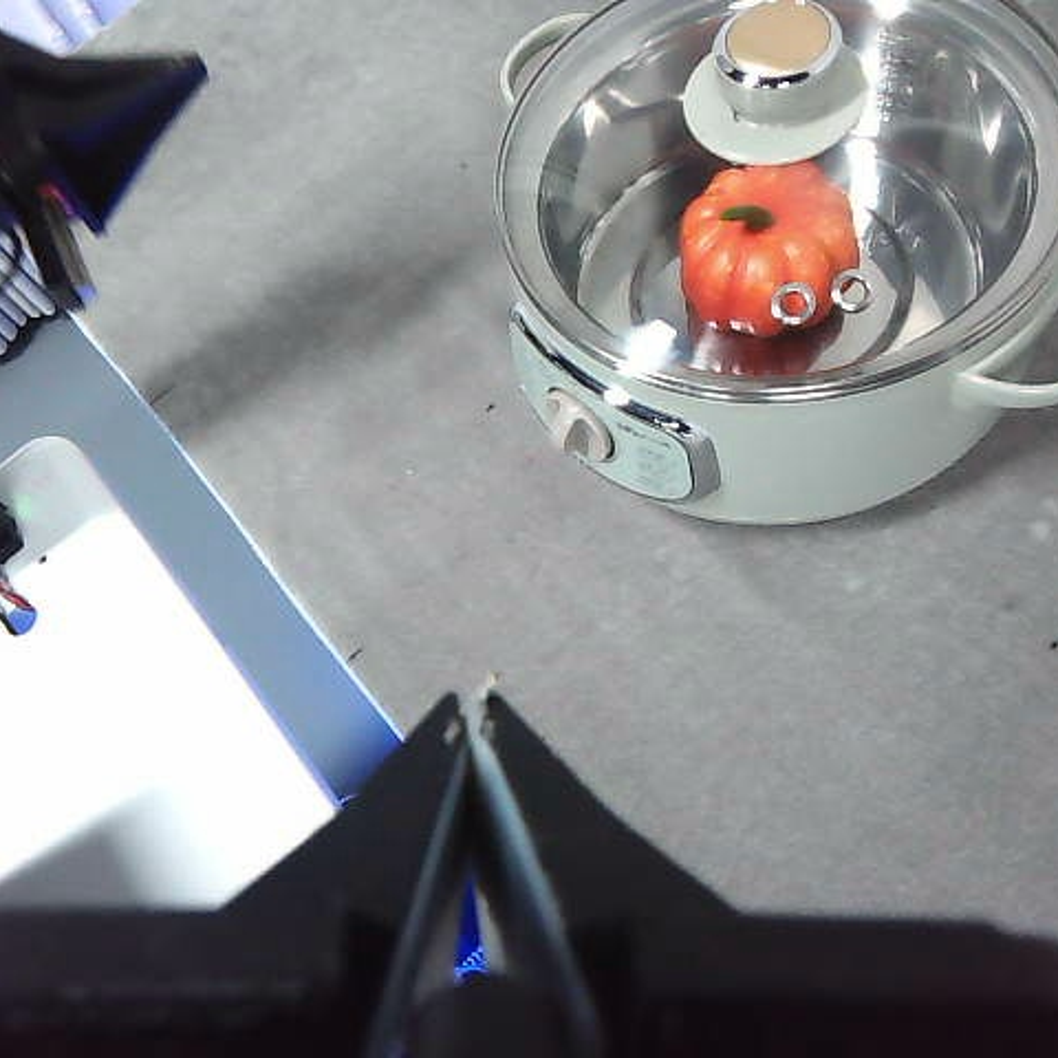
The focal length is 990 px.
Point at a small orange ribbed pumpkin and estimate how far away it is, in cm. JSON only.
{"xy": [761, 247], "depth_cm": 43.7}
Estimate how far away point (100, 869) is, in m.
0.500
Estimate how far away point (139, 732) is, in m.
0.526
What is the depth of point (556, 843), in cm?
8.9
